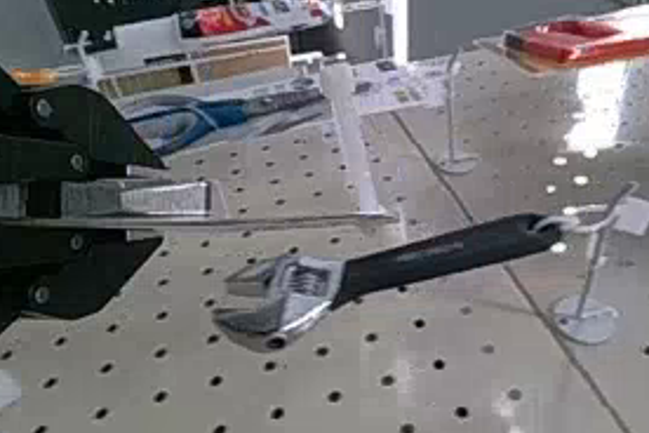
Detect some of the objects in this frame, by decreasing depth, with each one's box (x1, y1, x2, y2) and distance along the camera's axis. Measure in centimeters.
1. blue-handled pliers: [127, 89, 324, 155], 31.7 cm
2. black-handled adjustable wrench: [214, 214, 562, 351], 19.7 cm

